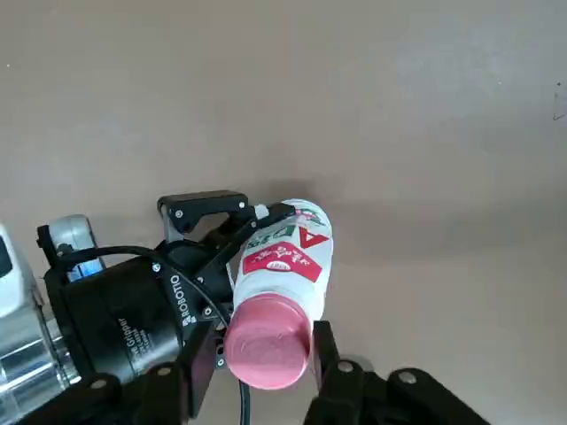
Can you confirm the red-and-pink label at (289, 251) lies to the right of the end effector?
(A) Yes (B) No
A
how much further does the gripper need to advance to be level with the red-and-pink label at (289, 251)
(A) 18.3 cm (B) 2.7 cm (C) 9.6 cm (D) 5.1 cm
D
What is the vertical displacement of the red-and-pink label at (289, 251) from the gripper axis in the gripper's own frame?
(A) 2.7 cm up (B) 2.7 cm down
A
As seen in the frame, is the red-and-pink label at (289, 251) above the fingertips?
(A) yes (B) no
A
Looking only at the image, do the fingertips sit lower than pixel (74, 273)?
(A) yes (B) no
A
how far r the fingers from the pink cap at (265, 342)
0.7 cm
